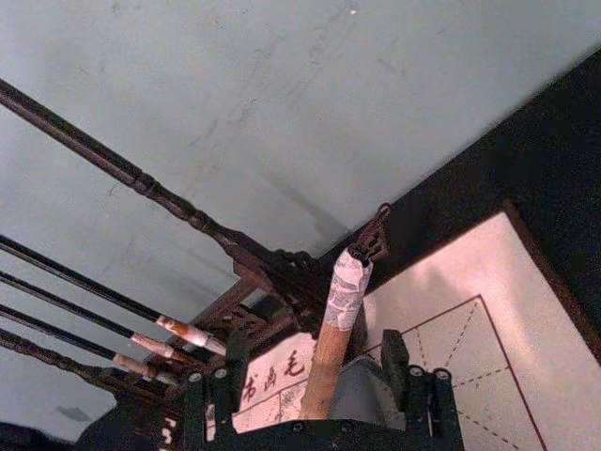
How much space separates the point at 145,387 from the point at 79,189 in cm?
22.0

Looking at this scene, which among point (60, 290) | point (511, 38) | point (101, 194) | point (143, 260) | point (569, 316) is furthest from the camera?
point (60, 290)

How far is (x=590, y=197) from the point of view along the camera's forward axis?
0.730ft

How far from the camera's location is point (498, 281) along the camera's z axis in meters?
0.235

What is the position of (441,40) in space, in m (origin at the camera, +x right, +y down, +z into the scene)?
(0.110, -0.142, 0.281)

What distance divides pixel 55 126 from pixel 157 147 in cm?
14.6

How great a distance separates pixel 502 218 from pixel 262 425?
271 mm

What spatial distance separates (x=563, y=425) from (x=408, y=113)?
0.243 m

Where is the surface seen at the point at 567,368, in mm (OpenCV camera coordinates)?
(134, 71, 183)

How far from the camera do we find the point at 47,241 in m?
0.436

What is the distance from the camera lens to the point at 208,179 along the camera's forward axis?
37.0 cm

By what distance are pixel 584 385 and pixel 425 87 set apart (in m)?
0.233

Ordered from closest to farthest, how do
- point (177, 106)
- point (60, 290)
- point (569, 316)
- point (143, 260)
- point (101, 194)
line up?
1. point (569, 316)
2. point (177, 106)
3. point (101, 194)
4. point (143, 260)
5. point (60, 290)

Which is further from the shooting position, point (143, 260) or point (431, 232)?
point (143, 260)

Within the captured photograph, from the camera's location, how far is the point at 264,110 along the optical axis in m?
0.321

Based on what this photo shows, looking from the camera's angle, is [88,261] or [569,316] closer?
[569,316]

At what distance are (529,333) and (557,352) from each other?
1.7 cm

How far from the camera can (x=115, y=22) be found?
0.277 meters

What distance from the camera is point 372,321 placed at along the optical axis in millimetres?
304

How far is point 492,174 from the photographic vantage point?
29.4cm

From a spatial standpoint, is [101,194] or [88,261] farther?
[88,261]

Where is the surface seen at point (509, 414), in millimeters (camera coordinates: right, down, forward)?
(110, 99, 191)

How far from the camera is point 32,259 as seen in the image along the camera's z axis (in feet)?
0.838
